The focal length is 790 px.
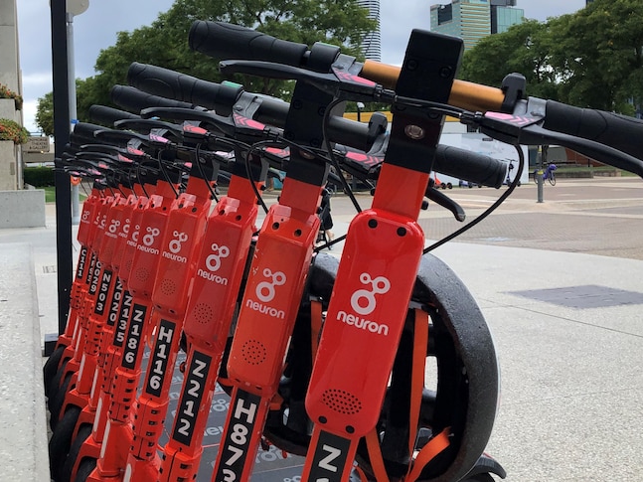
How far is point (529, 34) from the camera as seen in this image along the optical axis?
5374 centimetres

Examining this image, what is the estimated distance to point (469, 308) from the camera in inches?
77.5

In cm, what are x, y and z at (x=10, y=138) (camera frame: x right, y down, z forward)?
(-794, -261, 2012)

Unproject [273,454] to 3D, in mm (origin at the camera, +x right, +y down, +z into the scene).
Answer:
(-195, 873, 3240)

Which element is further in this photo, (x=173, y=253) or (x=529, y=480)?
(x=529, y=480)

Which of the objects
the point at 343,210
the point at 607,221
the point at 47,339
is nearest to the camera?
the point at 47,339

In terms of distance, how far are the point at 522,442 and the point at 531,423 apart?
0.95 feet

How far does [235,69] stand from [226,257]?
0.77m

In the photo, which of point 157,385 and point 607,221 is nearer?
point 157,385

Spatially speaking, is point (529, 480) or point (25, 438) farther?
point (529, 480)

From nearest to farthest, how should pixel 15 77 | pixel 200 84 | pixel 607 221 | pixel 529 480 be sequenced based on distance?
1. pixel 200 84
2. pixel 529 480
3. pixel 607 221
4. pixel 15 77

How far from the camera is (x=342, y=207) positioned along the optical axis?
942 inches

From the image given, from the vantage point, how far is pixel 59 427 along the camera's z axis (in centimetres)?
352

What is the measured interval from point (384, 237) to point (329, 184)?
1.19m

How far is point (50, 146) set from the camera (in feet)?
142

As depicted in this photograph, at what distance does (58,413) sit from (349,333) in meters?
2.85

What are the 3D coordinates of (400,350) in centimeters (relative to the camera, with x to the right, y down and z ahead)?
(19, 27, 197)

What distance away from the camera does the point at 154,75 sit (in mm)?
2232

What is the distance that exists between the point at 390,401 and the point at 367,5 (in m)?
1.61

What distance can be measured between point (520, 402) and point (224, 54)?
10.3 ft

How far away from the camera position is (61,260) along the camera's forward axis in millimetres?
4833

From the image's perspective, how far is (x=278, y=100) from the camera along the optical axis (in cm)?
219

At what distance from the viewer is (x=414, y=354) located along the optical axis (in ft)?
6.14
